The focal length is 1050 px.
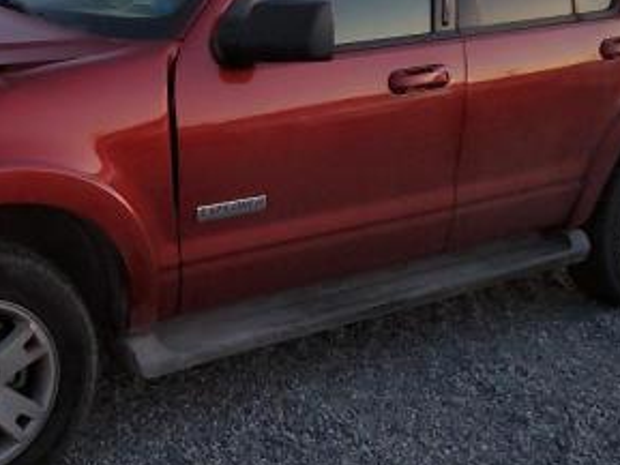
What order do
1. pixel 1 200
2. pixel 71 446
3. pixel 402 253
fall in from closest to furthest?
pixel 1 200
pixel 71 446
pixel 402 253

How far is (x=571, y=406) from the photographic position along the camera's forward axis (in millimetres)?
3915

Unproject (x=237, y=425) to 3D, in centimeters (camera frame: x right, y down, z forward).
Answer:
(-25, 66, 363)

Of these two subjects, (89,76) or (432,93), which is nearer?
(89,76)

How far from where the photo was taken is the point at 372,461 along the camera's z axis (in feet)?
11.3

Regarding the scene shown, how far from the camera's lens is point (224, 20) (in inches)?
126

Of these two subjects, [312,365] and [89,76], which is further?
[312,365]

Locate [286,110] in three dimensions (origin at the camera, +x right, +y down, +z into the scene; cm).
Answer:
(-8, -39, 333)

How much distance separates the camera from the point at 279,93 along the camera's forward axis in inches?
130

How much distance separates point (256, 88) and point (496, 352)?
169 cm

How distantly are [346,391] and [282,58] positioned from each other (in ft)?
4.53

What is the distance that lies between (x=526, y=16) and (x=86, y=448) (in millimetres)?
2275

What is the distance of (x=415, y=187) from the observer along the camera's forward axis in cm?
380

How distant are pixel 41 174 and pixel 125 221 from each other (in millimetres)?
322

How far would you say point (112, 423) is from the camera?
361 centimetres

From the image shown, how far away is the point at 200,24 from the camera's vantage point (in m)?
3.17

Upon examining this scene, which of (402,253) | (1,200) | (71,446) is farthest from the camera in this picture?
(402,253)

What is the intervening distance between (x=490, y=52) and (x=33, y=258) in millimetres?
1878

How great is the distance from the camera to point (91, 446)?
11.3ft

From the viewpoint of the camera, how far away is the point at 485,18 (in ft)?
12.9

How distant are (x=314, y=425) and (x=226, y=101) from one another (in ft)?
3.89

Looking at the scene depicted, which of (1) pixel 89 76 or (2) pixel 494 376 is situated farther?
(2) pixel 494 376

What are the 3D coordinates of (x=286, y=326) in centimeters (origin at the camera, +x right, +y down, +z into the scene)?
(-8, 31, 349)
